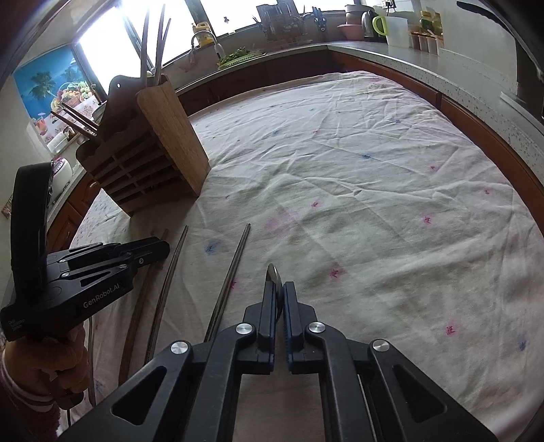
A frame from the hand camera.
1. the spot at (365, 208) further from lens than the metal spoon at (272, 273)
Yes
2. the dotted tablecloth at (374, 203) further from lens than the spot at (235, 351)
Yes
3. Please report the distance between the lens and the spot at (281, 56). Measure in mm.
Close to 825 mm.
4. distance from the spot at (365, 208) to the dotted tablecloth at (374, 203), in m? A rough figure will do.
My estimate is 0.01 m.
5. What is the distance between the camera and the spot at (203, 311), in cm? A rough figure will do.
The spot at (203, 311) sits about 14 cm away.
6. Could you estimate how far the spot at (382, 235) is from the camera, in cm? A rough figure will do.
That's 13 cm.
